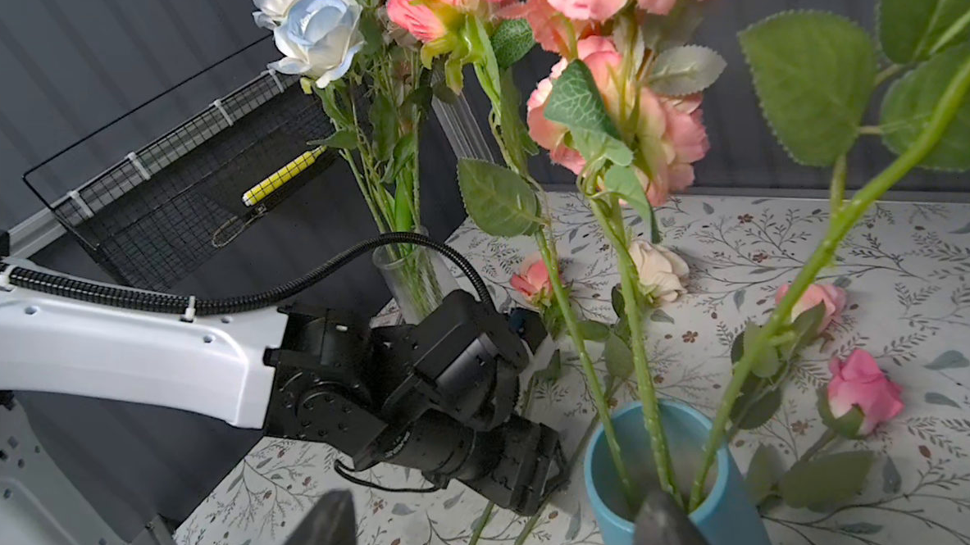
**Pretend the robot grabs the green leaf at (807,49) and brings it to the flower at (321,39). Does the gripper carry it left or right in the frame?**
left

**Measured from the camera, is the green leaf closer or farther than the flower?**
closer

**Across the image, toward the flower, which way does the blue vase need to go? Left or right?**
left

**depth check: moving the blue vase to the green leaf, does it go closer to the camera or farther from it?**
closer

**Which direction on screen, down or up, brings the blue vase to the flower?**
up

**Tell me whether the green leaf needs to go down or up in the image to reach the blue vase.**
down

